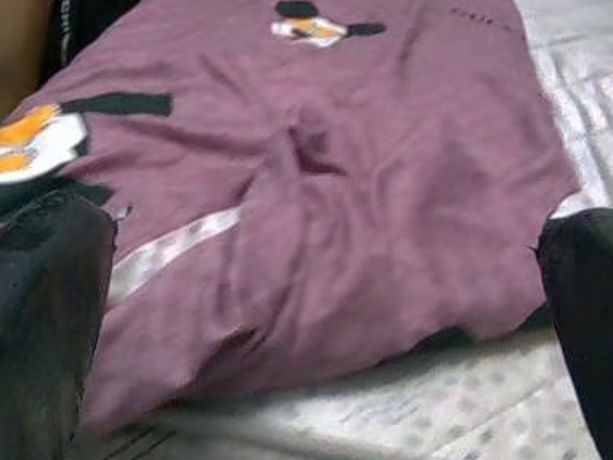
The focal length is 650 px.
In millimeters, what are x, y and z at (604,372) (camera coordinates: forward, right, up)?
(86, 38, -18)

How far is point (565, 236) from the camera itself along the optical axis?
9.6 cm

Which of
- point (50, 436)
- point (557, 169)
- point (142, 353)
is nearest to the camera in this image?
point (50, 436)

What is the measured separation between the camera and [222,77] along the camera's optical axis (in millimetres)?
598

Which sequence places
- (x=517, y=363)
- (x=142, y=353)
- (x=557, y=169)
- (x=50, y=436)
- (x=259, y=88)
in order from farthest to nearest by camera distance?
(x=259, y=88) > (x=557, y=169) > (x=517, y=363) > (x=142, y=353) > (x=50, y=436)

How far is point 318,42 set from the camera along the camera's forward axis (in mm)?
704

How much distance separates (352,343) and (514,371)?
10.3cm

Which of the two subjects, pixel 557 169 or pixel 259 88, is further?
pixel 259 88

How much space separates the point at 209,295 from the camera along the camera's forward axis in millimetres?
300

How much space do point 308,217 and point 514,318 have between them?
0.433 feet

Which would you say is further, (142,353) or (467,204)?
(467,204)

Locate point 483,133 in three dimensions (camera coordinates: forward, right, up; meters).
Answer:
(0.545, 0.146, 0.080)

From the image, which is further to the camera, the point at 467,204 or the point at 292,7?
the point at 292,7

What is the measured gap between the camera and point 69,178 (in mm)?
447

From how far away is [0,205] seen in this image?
41.7 cm

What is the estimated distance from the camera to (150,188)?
0.449 meters

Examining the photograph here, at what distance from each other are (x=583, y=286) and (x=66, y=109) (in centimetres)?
51.0

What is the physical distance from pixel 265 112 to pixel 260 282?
0.891ft

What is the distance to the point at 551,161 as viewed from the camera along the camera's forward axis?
20.09 inches

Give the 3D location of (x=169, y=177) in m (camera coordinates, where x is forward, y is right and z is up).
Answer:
(0.466, -0.099, 0.038)

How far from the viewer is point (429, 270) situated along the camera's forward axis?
366 mm

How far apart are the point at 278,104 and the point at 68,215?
49.8 centimetres
